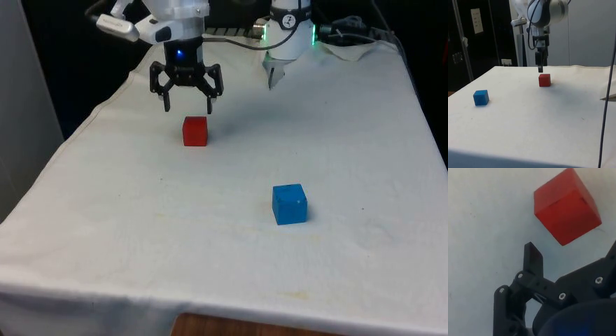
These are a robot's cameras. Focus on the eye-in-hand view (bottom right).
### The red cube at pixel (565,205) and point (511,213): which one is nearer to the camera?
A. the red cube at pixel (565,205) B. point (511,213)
A

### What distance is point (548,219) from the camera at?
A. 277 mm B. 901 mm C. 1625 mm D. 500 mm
A

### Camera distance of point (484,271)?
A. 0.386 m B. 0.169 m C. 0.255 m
A

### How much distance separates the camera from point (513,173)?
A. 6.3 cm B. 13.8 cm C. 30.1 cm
C

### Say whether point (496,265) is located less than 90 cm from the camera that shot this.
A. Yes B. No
A

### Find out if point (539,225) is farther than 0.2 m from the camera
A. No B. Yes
B

